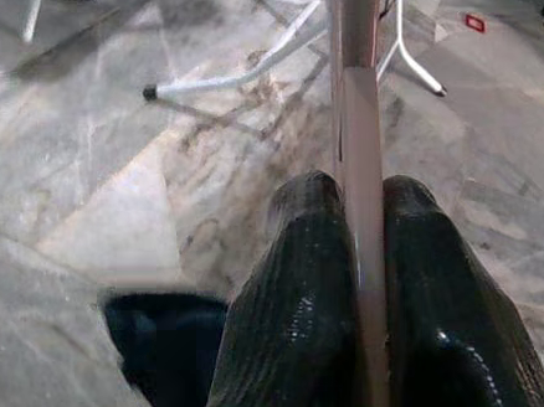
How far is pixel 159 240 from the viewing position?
98.2 cm

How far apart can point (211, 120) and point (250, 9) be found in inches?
16.97

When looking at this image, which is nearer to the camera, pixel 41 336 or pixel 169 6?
pixel 41 336

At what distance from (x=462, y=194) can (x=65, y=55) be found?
985 mm

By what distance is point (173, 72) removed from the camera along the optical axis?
3.959ft

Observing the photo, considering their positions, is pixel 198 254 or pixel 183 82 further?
pixel 183 82

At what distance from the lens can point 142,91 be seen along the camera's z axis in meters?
1.16

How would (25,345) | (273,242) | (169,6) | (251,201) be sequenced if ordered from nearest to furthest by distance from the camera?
(273,242)
(25,345)
(251,201)
(169,6)

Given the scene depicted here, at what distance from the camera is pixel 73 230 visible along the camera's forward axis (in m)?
0.95

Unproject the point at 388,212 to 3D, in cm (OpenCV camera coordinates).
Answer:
(1.8, 0.1, 7.7)

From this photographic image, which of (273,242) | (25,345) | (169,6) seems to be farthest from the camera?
(169,6)

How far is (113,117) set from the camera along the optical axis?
1100 mm

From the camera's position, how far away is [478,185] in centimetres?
127.5

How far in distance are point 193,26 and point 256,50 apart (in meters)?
0.17

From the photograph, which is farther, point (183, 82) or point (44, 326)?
point (183, 82)

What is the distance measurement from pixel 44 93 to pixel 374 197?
114.3 centimetres

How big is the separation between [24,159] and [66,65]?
10.21 inches

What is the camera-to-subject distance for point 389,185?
84mm

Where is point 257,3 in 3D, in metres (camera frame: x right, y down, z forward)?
(-0.040, -0.564, 1.420)

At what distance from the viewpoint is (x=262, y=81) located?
1.27 meters

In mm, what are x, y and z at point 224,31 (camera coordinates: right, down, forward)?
(-124, -448, 1324)

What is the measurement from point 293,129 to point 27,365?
0.71 meters

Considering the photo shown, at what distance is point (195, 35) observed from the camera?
1288 mm
